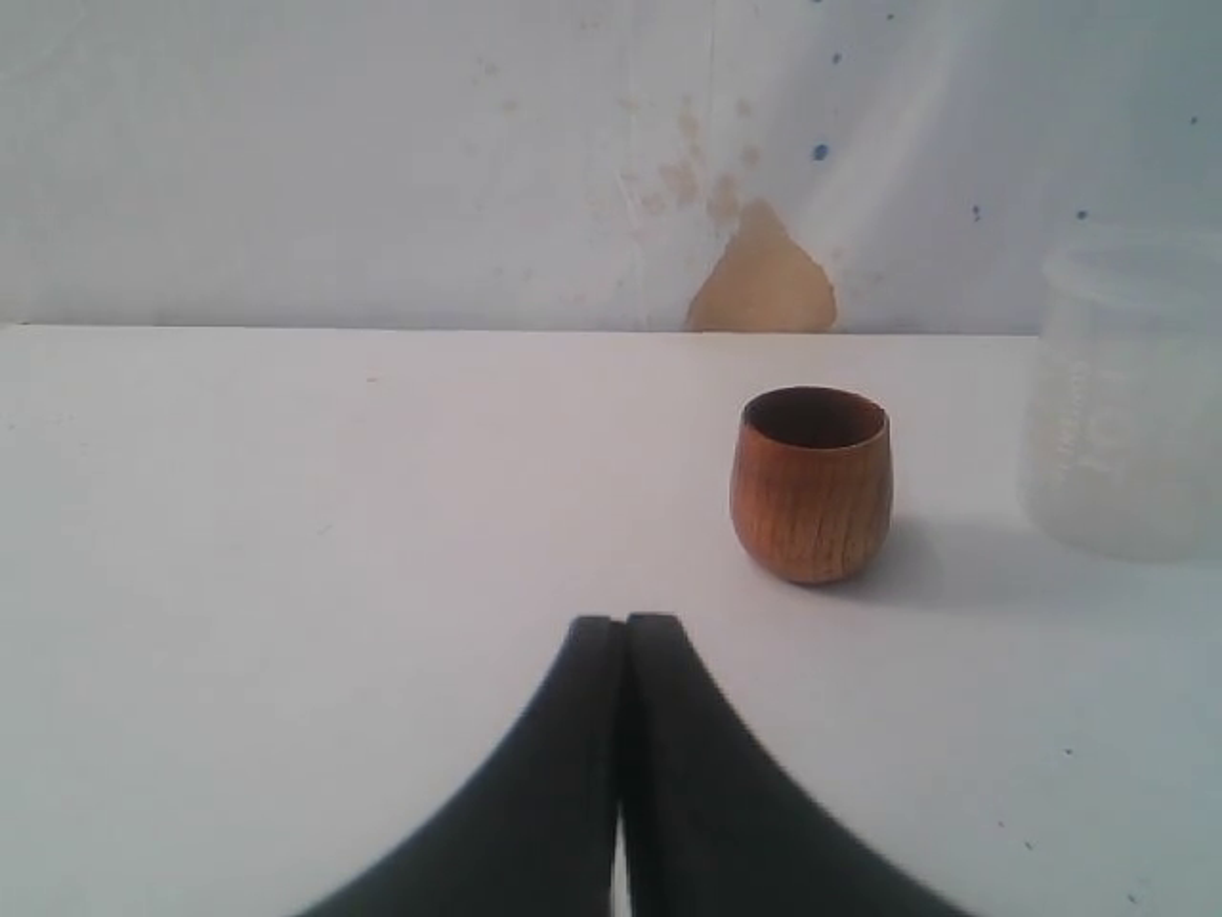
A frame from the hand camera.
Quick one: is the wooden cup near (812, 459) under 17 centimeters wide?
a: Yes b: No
a
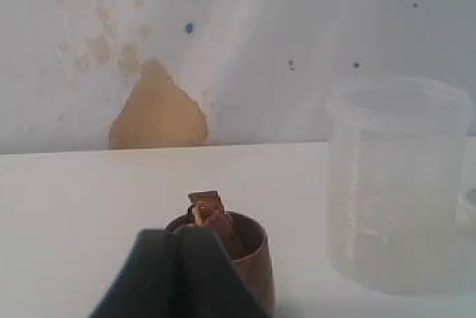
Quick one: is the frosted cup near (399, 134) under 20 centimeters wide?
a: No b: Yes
b
